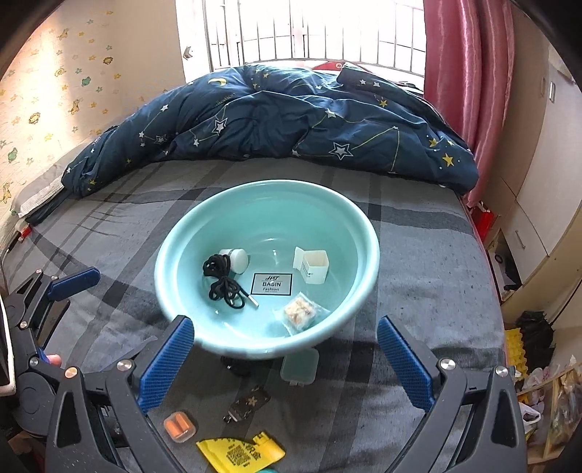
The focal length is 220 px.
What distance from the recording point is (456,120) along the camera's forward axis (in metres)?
0.67

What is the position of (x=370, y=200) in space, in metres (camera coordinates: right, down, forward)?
(0.178, -0.111, 0.446)

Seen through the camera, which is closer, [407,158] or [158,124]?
[407,158]

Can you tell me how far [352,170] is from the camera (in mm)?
533

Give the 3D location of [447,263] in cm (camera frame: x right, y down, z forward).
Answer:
(27.3, 2.0, 30.9)

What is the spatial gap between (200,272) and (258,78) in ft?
2.26

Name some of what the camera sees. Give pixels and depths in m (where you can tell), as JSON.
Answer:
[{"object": "yellow packet", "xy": [240, 453]}, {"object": "crumpled navy star-print duvet", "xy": [291, 120], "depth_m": 0.493}, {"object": "white plug", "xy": [236, 258], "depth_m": 0.327}, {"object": "orange earplug case", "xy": [180, 426], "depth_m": 0.176}, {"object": "black cord", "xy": [222, 280]}, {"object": "pink curtain", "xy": [469, 73]}]

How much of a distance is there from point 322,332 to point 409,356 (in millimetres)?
104

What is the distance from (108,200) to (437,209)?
38.26 inches

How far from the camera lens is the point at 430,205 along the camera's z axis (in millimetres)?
415

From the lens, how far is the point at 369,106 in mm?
442

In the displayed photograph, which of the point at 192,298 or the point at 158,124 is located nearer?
the point at 192,298

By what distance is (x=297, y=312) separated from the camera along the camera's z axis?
0.27 metres

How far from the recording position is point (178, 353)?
0.291 feet

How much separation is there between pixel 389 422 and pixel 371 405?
0.107 feet

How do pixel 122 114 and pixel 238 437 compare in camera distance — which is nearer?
pixel 238 437

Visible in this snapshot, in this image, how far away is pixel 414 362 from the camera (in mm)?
70

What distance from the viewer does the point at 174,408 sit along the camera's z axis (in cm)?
20.1
